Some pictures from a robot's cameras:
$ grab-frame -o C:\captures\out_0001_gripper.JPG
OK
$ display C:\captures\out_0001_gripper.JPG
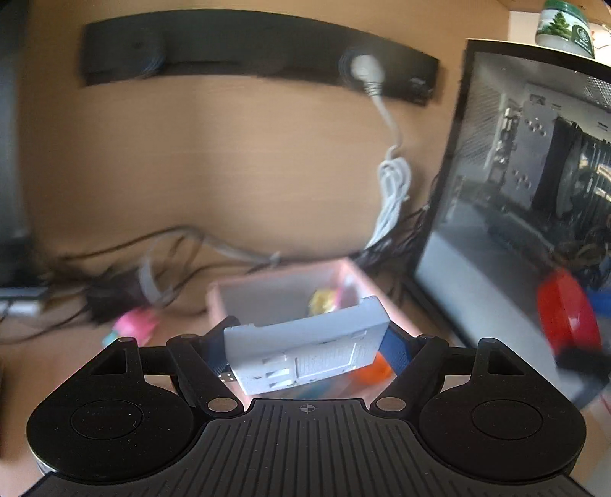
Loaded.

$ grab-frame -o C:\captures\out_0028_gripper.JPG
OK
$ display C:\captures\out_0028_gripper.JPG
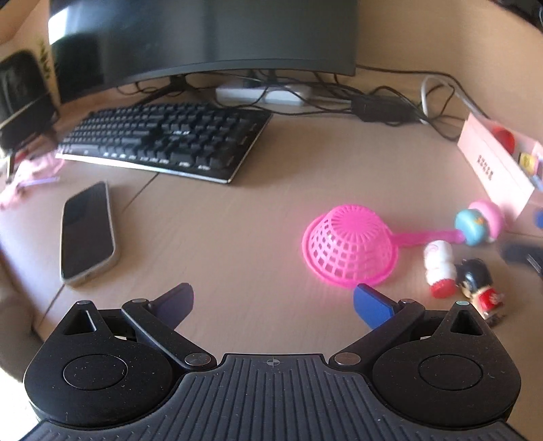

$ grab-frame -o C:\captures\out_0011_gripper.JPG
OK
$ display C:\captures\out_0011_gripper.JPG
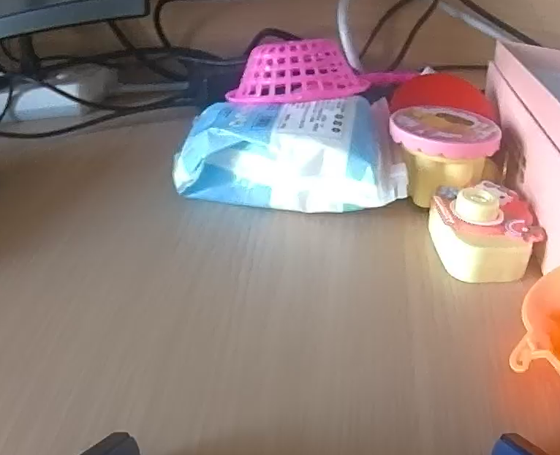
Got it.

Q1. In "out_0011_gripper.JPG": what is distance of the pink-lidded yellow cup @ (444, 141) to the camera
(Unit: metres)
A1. 0.248 meters, roughly.

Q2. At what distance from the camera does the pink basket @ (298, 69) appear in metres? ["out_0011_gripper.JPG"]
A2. Maybe 0.294 meters.

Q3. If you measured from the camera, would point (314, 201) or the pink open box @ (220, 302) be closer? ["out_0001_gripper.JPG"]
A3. Should be the pink open box @ (220, 302).

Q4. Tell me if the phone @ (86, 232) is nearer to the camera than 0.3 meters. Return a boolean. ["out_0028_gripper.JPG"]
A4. True

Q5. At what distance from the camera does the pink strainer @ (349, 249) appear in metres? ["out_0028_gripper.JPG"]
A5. 0.179 meters, roughly.

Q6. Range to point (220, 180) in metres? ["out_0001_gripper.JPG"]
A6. I'd estimate 0.368 meters.

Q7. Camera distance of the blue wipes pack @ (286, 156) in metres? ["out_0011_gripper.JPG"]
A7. 0.255 meters or so.

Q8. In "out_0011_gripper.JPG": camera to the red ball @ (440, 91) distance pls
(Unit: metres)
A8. I'd say 0.307 meters.

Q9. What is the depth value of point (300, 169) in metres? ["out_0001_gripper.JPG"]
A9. It's about 0.398 meters away.

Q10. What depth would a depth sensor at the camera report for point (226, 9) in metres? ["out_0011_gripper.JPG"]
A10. Roughly 0.450 meters.

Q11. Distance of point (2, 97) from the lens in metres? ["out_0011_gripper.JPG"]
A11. Looks like 0.422 meters.

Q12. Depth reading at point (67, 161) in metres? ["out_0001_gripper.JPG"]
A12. 0.269 meters or so.

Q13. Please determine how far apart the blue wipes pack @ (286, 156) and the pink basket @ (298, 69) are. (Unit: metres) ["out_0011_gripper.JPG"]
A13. They're about 0.067 meters apart.

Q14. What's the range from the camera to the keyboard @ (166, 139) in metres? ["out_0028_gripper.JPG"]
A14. Depth: 0.290 meters.

